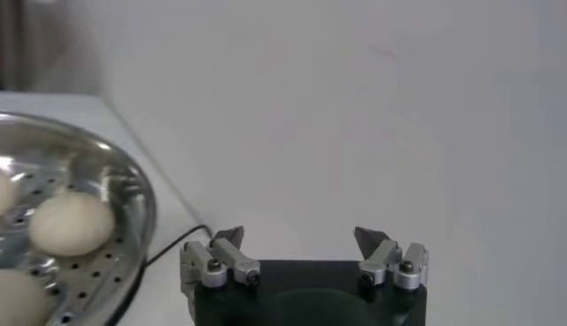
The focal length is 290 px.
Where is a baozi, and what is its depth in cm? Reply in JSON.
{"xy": [71, 221], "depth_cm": 29.8}
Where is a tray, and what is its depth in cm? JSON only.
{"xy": [114, 190], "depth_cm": 37.0}
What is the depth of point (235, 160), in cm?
53.4
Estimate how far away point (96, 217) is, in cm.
31.5
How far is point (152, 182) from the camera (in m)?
0.65
